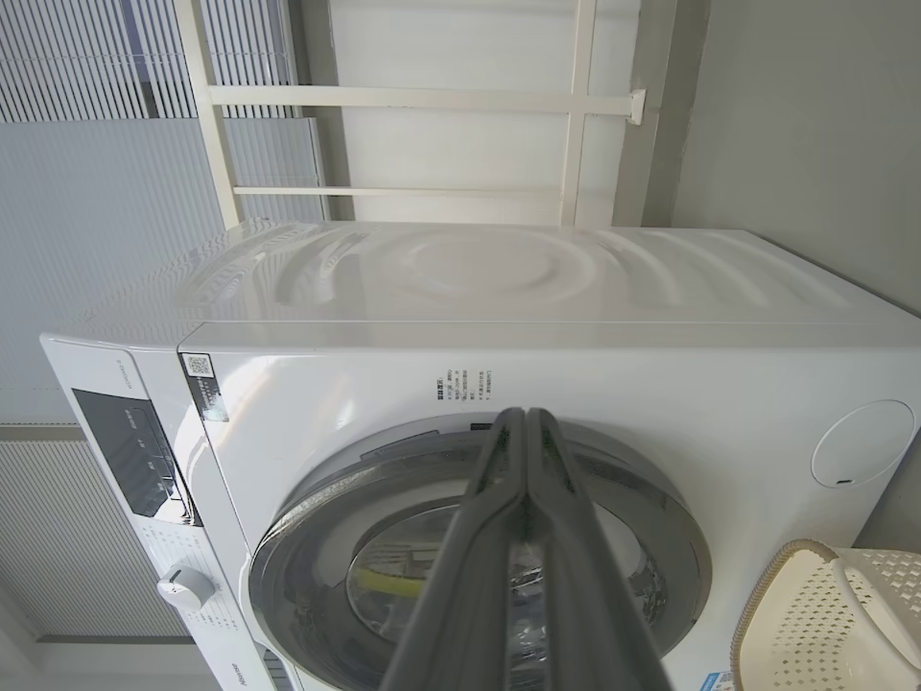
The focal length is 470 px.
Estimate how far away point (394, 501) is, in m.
0.40
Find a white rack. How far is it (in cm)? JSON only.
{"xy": [578, 104], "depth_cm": 100.1}
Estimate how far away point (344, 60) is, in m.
1.05
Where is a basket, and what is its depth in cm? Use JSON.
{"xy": [821, 625], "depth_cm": 50.1}
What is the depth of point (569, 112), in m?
1.01
